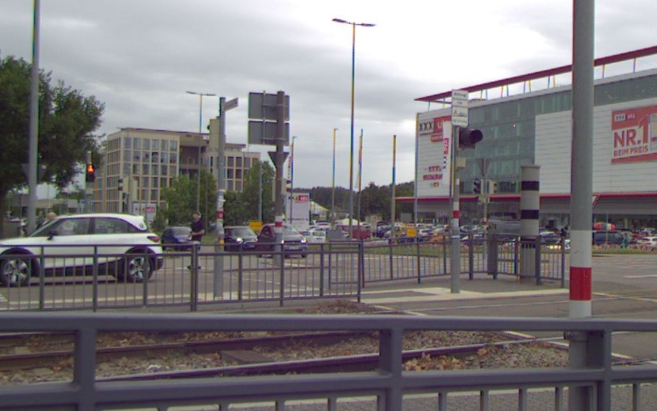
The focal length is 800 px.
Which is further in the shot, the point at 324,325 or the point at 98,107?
the point at 98,107

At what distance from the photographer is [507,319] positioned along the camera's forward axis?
10304mm

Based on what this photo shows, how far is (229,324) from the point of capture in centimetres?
1058

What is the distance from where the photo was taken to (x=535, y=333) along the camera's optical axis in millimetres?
9149

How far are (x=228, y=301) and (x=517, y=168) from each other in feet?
26.1

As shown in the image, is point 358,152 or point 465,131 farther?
point 358,152

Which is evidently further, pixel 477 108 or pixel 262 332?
pixel 477 108

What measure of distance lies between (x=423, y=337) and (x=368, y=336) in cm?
72

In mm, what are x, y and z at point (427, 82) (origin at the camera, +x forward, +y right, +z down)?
(14718, 1855, -2193)

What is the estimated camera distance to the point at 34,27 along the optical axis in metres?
23.9

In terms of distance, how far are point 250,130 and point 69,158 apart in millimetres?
24922

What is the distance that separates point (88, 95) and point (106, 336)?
41.0 metres

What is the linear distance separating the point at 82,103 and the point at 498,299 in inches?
1560

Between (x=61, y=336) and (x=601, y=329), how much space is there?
658 centimetres

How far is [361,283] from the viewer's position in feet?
51.9

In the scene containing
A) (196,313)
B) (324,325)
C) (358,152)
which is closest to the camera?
(324,325)

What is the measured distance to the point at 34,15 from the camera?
78.7 ft

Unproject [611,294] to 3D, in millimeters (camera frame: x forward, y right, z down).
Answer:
(13492, 4840, 1466)

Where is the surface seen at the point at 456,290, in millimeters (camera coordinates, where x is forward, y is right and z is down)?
(13969, 2278, 1449)

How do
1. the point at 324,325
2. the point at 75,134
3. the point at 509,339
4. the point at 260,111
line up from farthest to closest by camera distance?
the point at 75,134 → the point at 260,111 → the point at 324,325 → the point at 509,339

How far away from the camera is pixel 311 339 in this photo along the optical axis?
970cm

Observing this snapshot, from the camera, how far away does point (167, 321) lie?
1035 cm

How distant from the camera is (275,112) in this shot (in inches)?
1166
